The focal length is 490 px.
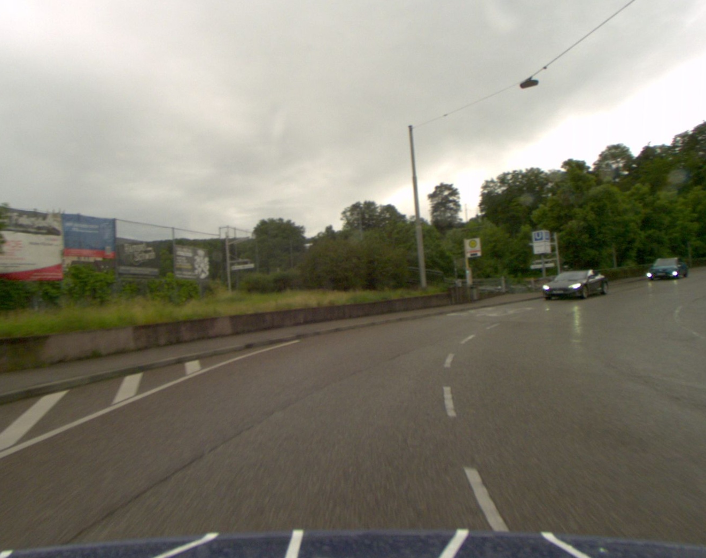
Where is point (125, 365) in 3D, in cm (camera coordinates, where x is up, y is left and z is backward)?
(-165, 435, -875)

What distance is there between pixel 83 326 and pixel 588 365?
9.89 metres

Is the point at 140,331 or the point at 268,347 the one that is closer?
the point at 140,331

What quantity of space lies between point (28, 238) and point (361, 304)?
14.0 metres

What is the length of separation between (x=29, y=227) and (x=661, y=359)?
21525 mm

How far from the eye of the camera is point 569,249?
41299 millimetres

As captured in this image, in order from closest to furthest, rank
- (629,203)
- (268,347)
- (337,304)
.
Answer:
(268,347) → (337,304) → (629,203)

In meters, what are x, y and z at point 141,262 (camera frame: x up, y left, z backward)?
(0.87, 11.17, -24.31)

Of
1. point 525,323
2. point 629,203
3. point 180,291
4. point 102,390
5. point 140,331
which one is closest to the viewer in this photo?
point 102,390

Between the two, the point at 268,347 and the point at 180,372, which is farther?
the point at 268,347

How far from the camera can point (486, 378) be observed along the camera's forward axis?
8333 millimetres

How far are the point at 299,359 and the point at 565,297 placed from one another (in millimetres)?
20548

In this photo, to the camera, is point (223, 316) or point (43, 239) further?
point (43, 239)

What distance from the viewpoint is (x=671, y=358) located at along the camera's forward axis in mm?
10164

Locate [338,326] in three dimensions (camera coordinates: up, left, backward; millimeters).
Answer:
(-1573, 588, -15976)

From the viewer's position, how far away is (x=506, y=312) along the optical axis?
67.1 ft

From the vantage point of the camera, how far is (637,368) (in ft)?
30.4

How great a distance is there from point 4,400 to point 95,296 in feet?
56.6

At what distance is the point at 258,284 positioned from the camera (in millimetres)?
26273

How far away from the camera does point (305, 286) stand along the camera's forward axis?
25.4m

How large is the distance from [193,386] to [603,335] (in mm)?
10681

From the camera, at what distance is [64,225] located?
20.5 m

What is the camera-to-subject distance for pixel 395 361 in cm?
991
